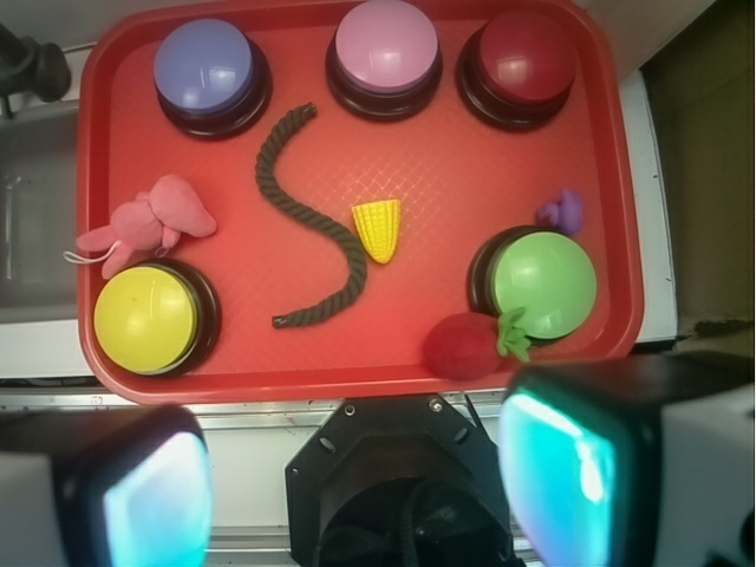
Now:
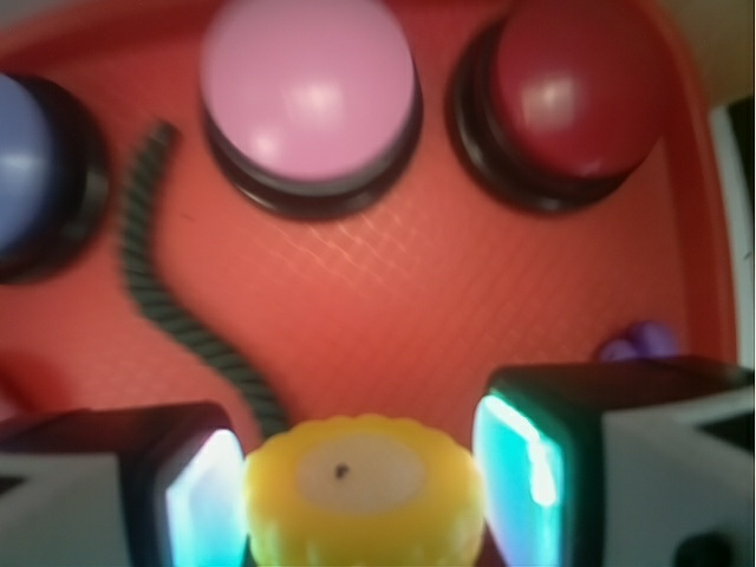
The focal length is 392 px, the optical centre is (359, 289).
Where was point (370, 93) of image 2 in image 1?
[419, 55]
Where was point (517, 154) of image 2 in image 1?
[489, 91]
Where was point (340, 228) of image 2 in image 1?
[395, 129]
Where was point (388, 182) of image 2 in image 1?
[423, 105]
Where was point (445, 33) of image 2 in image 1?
[463, 36]
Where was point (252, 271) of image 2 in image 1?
[346, 144]
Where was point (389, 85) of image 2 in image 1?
[429, 52]
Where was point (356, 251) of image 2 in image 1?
[402, 141]
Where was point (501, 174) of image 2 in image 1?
[482, 105]
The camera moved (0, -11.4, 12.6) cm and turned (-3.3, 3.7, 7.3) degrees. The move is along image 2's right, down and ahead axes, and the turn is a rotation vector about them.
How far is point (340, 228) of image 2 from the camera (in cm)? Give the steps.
Match in image 1: (395, 129)
Lens distortion: small
Without the rotation = (395, 129) rotated by (3.3, -3.7, -7.3) degrees = (348, 101)
Parallax in y = 101 - 228 = -127 px
Pixels from centre = 101 - 289 = -188 px
Depth = (focal length * move down - pixels from centre * move ahead) / parallax = (392 * (-11.4) - (-188) * 12.6) / (-127) = (-4468.8 - (-2368.8)) / (-127) = -2100 / (-127) = 16.5 cm
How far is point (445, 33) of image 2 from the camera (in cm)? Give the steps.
Match in image 1: (463, 36)
Lens distortion: too large to triangulate
Estimated depth: about 15.7 cm
